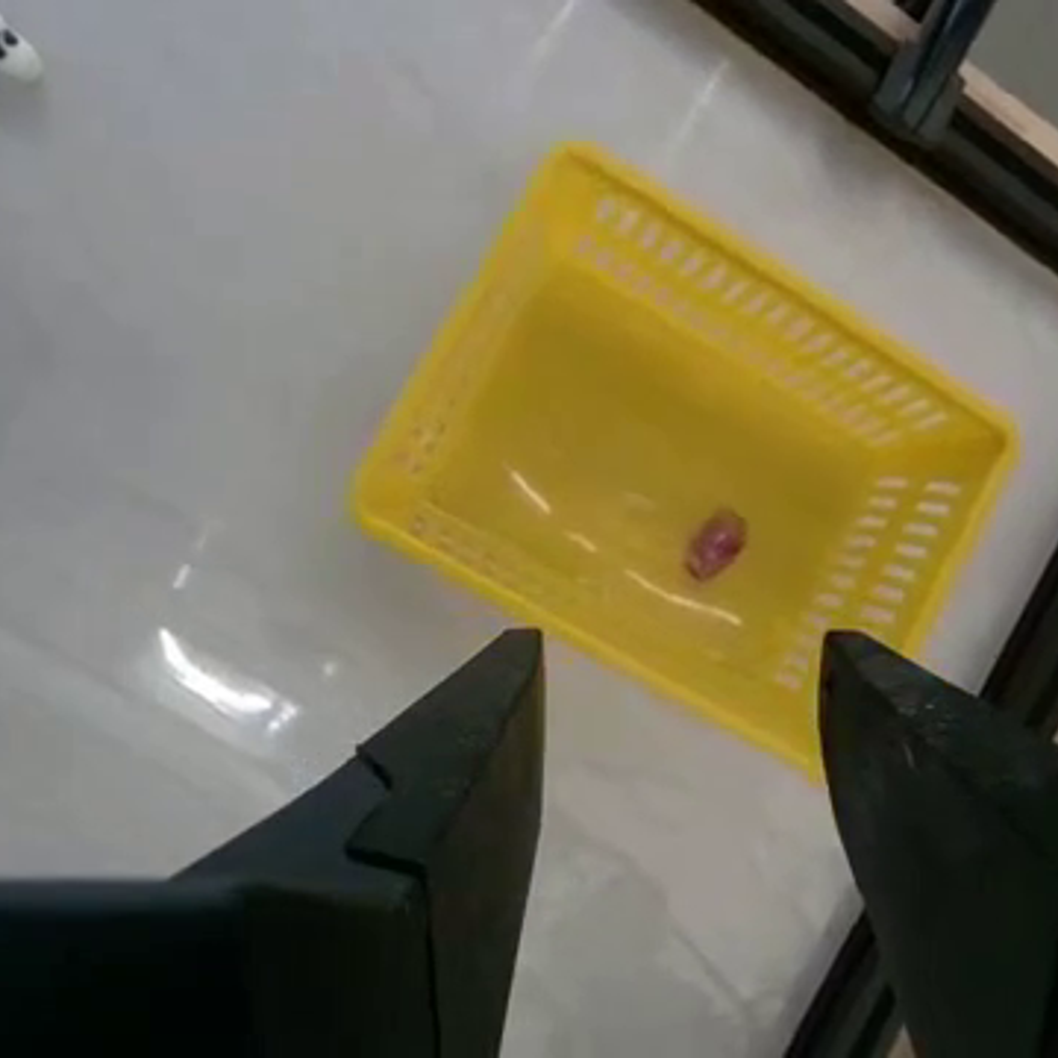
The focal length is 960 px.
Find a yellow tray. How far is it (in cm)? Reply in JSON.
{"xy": [562, 383], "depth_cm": 29.6}
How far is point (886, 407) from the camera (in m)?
0.286
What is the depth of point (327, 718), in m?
0.286
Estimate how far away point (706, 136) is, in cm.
31.1
